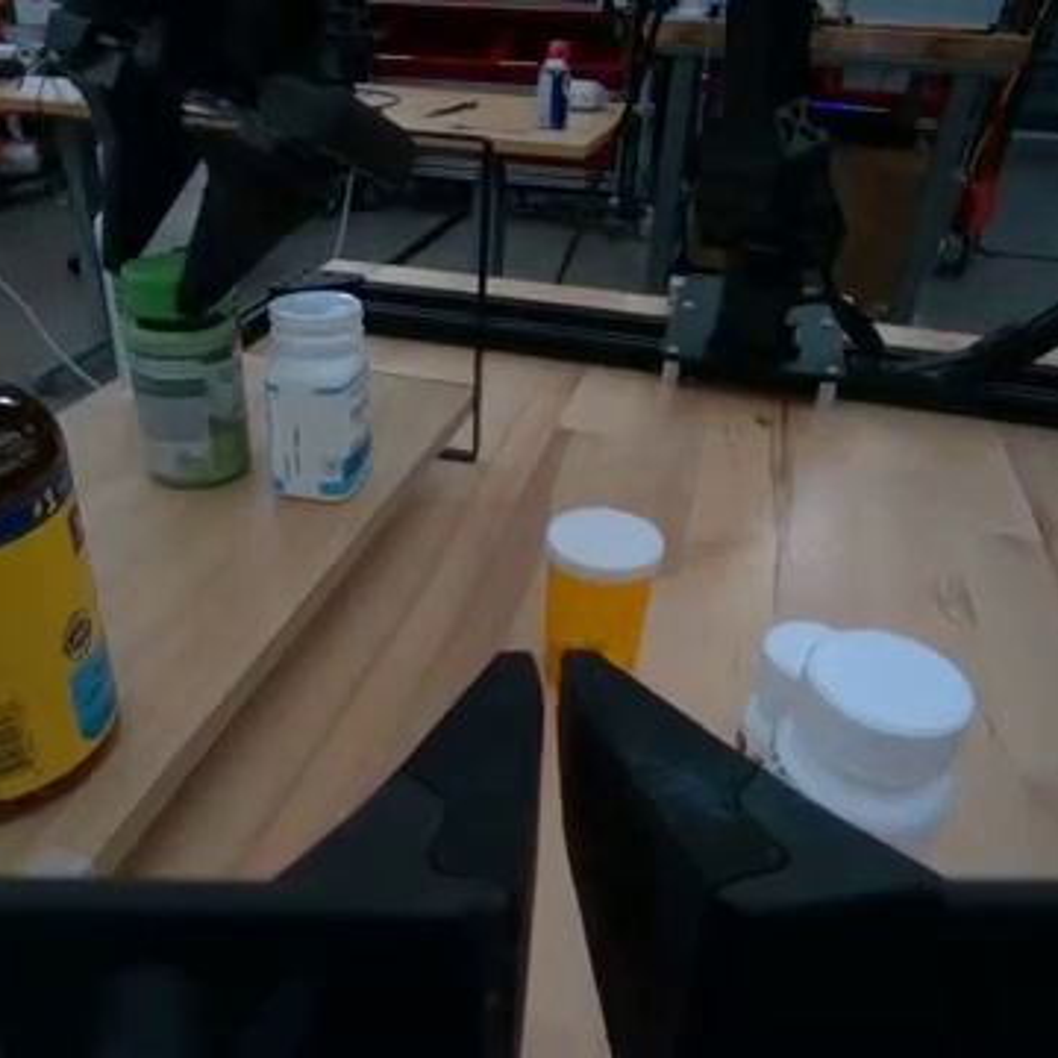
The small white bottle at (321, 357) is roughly 4.4 cm across.
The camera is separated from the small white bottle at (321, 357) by 39.7 cm.
